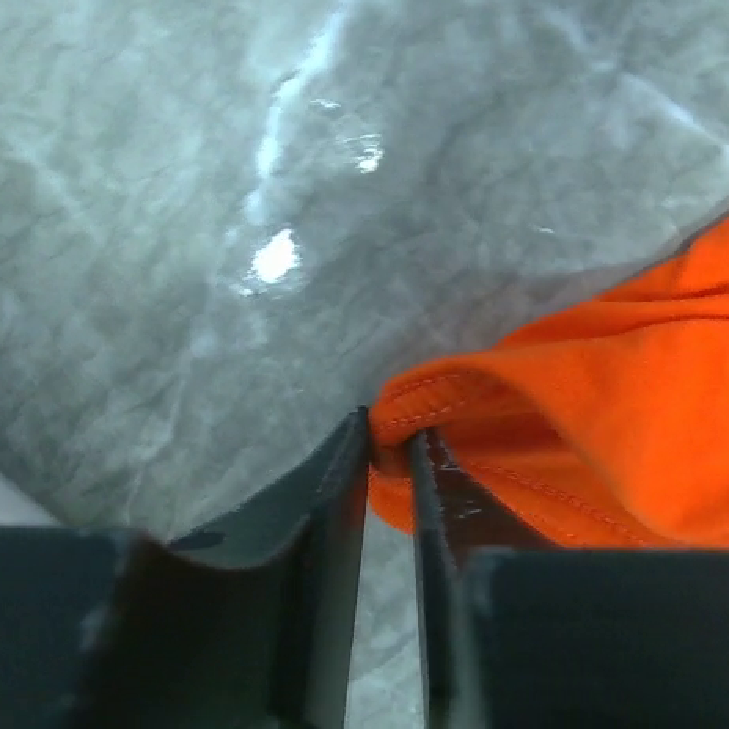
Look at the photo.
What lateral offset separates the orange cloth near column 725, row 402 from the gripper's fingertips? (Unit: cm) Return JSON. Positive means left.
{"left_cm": -7.8}
